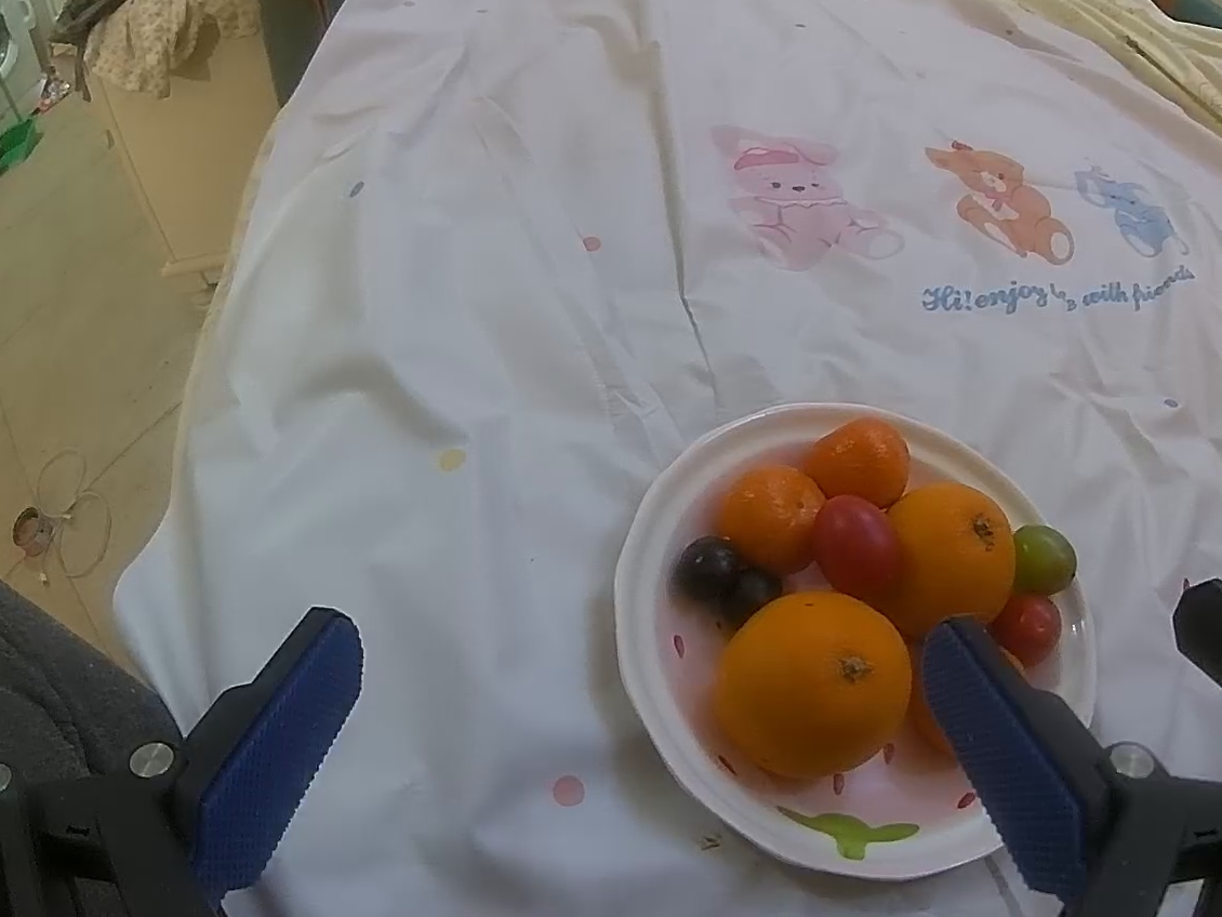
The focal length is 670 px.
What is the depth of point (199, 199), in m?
0.761
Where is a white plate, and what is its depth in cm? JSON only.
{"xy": [668, 642], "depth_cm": 22.7}
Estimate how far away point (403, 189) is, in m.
0.341
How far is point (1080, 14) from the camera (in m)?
0.760
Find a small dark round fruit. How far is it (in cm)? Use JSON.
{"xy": [711, 565], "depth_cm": 23.6}
